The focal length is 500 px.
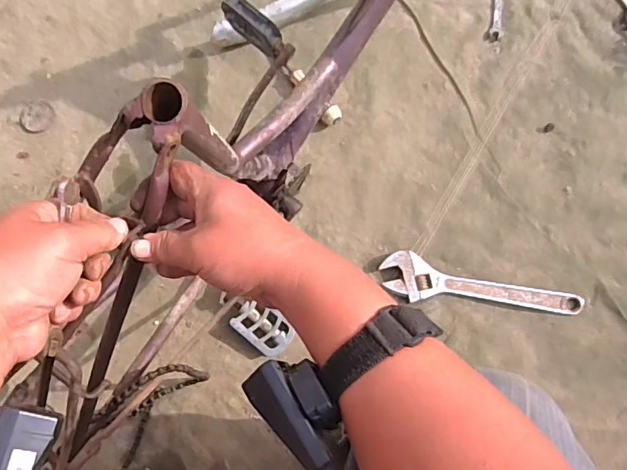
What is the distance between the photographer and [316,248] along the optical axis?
314 millimetres

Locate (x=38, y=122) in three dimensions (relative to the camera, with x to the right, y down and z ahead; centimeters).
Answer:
(-47.6, -19.1, 85.2)

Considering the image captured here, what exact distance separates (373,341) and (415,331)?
24 millimetres

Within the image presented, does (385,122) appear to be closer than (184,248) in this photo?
No

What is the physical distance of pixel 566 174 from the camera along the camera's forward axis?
81.0cm

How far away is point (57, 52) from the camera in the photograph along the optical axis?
89.9 centimetres

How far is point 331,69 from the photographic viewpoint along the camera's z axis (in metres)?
0.65

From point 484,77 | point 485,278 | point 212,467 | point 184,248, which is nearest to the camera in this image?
point 184,248

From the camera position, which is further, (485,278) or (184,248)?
(485,278)

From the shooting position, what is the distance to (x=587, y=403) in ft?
2.40

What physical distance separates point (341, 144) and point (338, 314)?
1.923 feet

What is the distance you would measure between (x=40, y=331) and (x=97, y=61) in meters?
0.72

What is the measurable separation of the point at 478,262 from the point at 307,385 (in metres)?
0.56

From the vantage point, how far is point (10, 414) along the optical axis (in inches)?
9.92

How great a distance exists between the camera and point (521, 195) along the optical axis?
0.81 metres

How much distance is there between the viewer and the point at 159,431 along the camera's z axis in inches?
28.97

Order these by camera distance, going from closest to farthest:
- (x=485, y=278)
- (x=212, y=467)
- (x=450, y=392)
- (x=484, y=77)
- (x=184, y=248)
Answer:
1. (x=450, y=392)
2. (x=184, y=248)
3. (x=212, y=467)
4. (x=485, y=278)
5. (x=484, y=77)

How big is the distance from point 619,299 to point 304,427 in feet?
2.20

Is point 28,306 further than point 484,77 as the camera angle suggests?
No

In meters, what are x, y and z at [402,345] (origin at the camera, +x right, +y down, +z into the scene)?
(0.047, 0.060, 0.272)

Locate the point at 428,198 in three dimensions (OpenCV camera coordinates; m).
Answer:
(0.174, -0.052, 0.811)

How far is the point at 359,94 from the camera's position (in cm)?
86.5

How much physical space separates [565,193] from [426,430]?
66.5 centimetres
